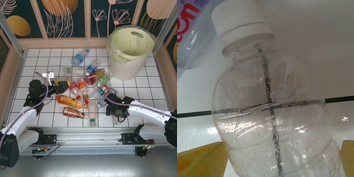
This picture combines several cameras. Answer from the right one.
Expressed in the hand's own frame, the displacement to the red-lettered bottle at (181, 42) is 5.8 centimeters left, 6.0 centimeters up and 2.0 centimeters forward.
